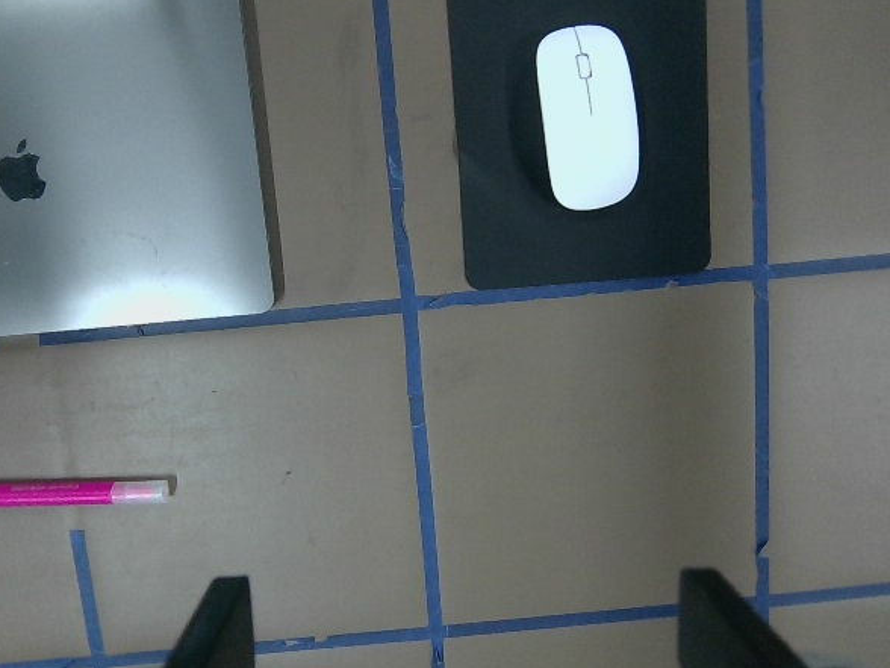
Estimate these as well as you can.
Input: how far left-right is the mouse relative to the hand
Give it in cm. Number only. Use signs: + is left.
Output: -9.8
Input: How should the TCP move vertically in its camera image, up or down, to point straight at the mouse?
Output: up
